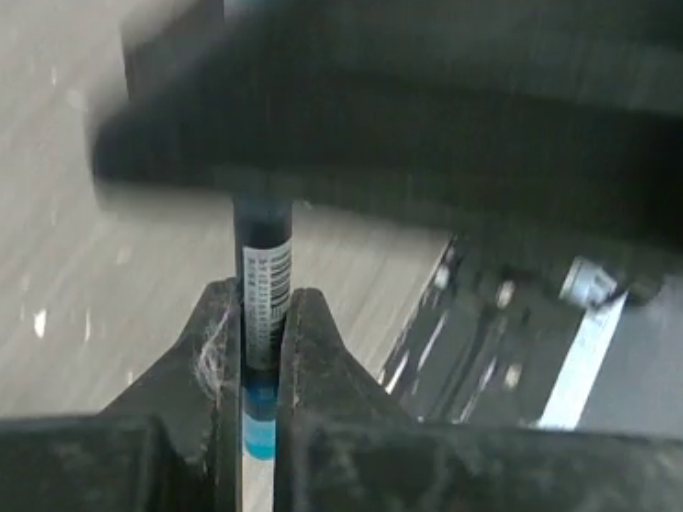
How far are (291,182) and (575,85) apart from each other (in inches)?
1.45

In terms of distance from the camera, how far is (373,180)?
0.093 meters

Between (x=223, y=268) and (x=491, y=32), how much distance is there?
38.9 centimetres

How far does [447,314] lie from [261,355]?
1.227 ft

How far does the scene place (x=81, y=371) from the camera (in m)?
0.416

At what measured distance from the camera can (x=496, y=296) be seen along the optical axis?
0.507 metres

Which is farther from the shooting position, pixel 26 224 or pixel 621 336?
pixel 621 336

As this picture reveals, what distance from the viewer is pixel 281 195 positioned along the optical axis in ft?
0.305

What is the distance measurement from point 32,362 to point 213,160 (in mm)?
369

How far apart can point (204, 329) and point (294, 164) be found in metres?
0.035

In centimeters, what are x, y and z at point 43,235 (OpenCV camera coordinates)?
(-18.6, -1.2, 43.3)

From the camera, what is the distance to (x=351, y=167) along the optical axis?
92mm

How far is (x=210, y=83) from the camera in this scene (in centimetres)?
8.4

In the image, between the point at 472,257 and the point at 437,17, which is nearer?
the point at 437,17

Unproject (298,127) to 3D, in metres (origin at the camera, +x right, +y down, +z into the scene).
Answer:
(-0.005, -0.016, 0.089)

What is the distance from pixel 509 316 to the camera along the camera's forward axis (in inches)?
19.89

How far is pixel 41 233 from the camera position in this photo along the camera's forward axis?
433mm

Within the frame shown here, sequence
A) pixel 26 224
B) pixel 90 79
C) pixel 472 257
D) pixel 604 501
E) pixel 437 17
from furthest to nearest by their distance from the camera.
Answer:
pixel 472 257 > pixel 90 79 > pixel 26 224 > pixel 437 17 > pixel 604 501

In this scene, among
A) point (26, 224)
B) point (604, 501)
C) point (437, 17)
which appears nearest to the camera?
point (604, 501)

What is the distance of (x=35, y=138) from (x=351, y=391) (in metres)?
0.420

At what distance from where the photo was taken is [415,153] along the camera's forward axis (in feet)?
0.301

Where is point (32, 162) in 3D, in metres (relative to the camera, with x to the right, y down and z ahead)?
(-0.200, -0.060, 0.445)

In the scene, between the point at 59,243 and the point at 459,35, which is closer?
the point at 459,35
